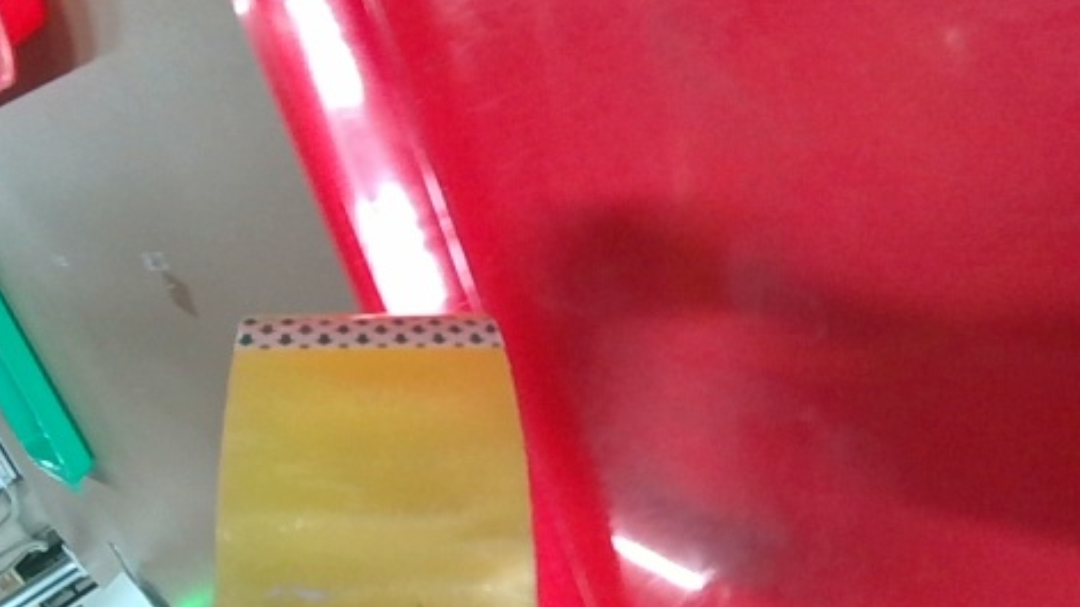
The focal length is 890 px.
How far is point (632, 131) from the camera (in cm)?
20.7
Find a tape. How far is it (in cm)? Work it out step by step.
Pixel: (374, 548)
Opposite edges: (216, 601), (534, 601)
Span in pixels = 534 - 216 = 318 px
Actual span: about 4.8 cm
Distance = focal length * actual span / span in pixels = 890 * 4.8 / 318 = 13.4 cm
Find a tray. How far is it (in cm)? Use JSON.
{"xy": [815, 246], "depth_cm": 18.6}
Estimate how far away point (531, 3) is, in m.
0.210
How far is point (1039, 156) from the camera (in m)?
0.146
